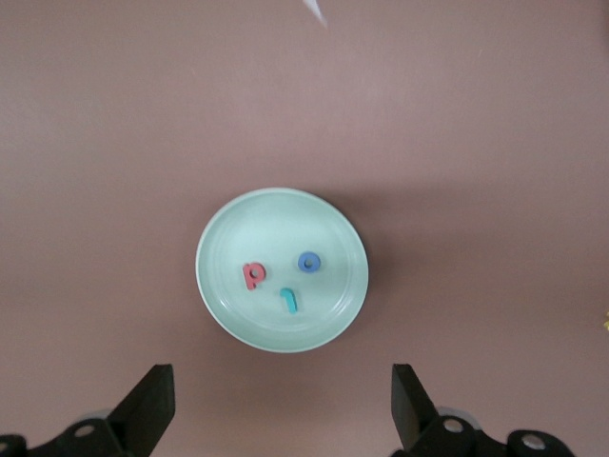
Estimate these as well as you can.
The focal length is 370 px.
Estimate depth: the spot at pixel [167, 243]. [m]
0.444m
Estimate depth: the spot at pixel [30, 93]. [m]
0.410m
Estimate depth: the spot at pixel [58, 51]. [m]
0.397m
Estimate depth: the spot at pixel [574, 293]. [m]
0.428m
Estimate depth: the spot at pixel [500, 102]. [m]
0.382m
